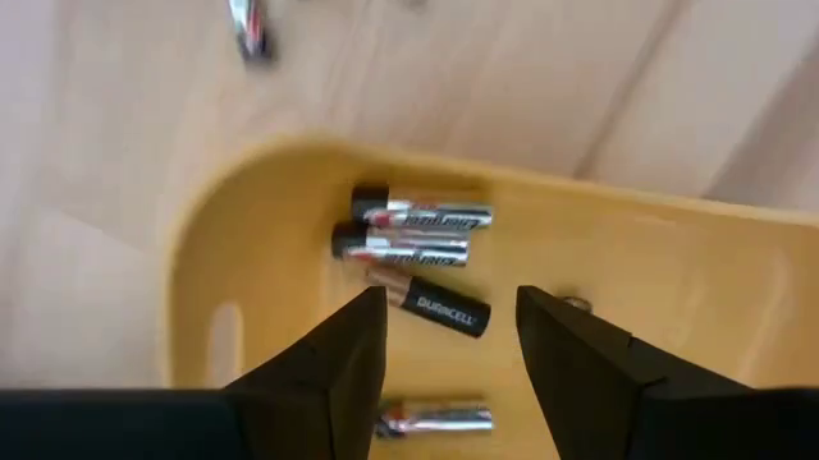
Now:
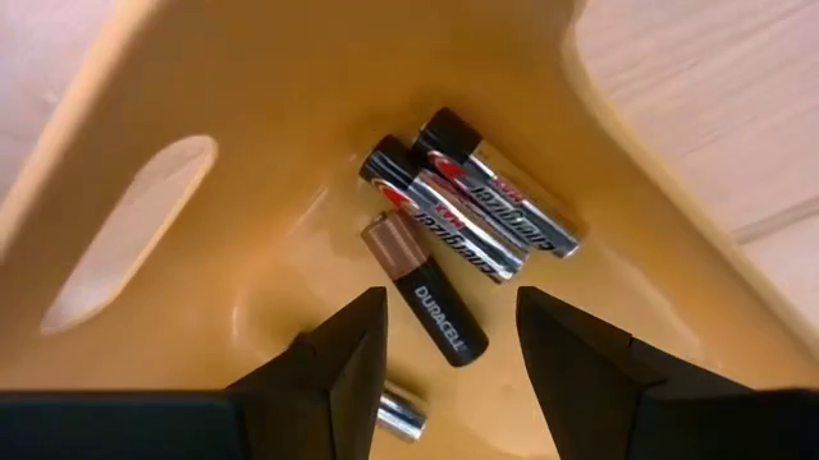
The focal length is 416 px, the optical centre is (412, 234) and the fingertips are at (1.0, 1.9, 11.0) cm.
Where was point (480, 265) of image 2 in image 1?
[443, 261]
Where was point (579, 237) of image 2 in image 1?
[487, 202]
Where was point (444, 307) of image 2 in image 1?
[443, 301]
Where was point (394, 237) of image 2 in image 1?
[383, 281]
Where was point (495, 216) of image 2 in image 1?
[429, 227]
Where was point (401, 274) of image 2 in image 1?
[402, 300]
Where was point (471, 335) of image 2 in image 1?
[475, 309]
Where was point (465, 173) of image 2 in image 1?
[392, 214]
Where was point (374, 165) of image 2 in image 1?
[337, 246]
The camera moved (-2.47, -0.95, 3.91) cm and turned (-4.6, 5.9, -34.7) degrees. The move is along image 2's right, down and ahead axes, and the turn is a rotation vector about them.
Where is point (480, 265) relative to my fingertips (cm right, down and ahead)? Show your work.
Match in image 1: (443, 261)
Lens distortion: small
With the camera's turn undone = (443, 261) rotated by (4.6, -5.9, 34.7) degrees = (392, 230)
Shift in x = 392 − 480 = -88 px
Pixels from centre = 392 − 412 = -20 px
Depth = (focal length × move right − pixels from centre × move ahead) / shift = (416 × (-2.47) − (-20) × 3.91) / (-88) = (-1027.52 − (-78.2)) / (-88) = -949.32 / (-88) = 10.8 cm
Right of the camera = (x − centre x) × depth / focal length = (480 − 412) × 10.8 / 416 = 1.8 cm
Down from the camera = (y − centre y) × depth / focal length = (265 − 234) × 10.8 / 416 = 0.8 cm
From the fingertips = (right, down, depth) − fingertips = (1.8, 0.8, 10.8) − (1.0, 1.9, 11.0) = (0.8, -1.1, -0.2) cm
Between the fingers? maybe
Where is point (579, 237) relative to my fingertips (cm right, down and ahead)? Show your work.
Match in image 1: (487, 202)
Lens distortion: small
With the camera's turn undone = (487, 202) rotated by (4.6, -5.9, 34.7) degrees = (461, 206)
Shift in x = 461 − 579 = -118 px
Pixels from centre = 461 − 412 = 49 px
Depth = (focal length × move right − pixels from centre × move ahead) / shift = (416 × (-2.47) − 49 × 3.91) / (-118) = (-1027.52 − 191.59) / (-118) = -1219.11 / (-118) = 10.3 cm
Right of the camera = (x − centre x) × depth / focal length = (579 − 412) × 10.3 / 416 = 4.1 cm
Down from the camera = (y − centre y) × depth / focal length = (237 − 234) × 10.3 / 416 = 0.1 cm
From the fingertips = (right, down, depth) − fingertips = (4.1, 0.1, 10.3) − (1.0, 1.9, 11.0) = (3.1, -1.8, -0.7) cm
Between the fingers? no
